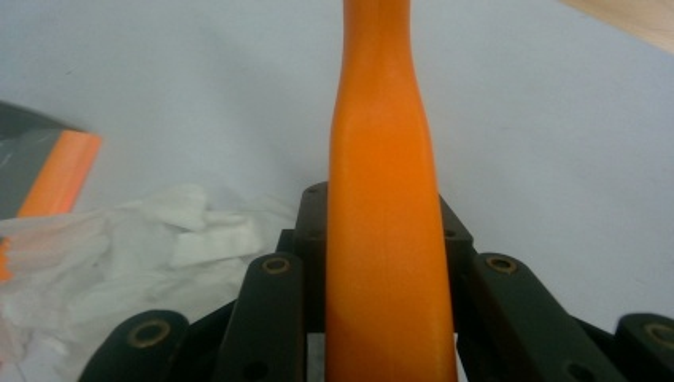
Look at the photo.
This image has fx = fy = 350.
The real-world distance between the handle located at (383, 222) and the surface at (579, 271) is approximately 10.4 cm.
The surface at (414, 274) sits 6.9 cm from the camera.
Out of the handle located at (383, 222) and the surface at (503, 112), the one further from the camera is the surface at (503, 112).
